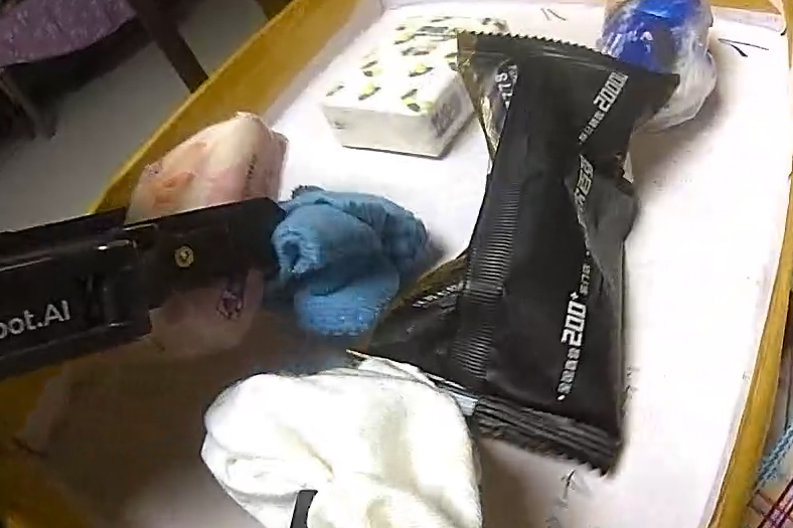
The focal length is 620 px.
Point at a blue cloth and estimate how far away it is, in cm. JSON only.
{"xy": [349, 249], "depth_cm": 15.8}
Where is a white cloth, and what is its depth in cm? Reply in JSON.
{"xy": [371, 435], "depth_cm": 11.2}
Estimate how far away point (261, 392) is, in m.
0.128
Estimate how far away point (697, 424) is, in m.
0.138
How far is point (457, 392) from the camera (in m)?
0.139
